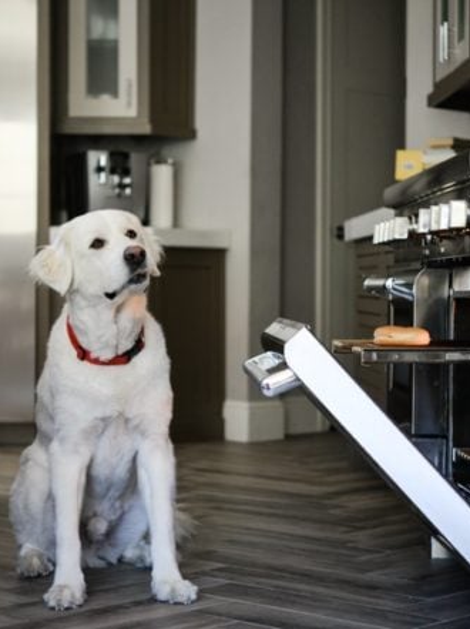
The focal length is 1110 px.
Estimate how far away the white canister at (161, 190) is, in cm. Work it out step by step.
Opposite edges: (162, 161), (162, 229)
True size ≈ 35.3 cm
Apparent size = 229 - 161 = 68 px
Depth = focal length × true size / apparent size = 1110 × 35.3 / 68 = 576.2 cm
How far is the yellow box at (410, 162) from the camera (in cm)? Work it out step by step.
Opposite edges: (402, 148), (402, 180)
True size ≈ 11.8 cm
Apparent size = 180 - 148 = 32 px
Depth = focal length × true size / apparent size = 1110 × 11.8 / 32 = 409.3 cm
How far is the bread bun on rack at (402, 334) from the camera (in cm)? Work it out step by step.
Opposite edges: (373, 335), (430, 336)
True size ≈ 12.7 cm
Apparent size = √((430 - 373)² + (336 - 335)²) = 57 px
Depth = focal length × true size / apparent size = 1110 × 12.7 / 57 = 247.3 cm
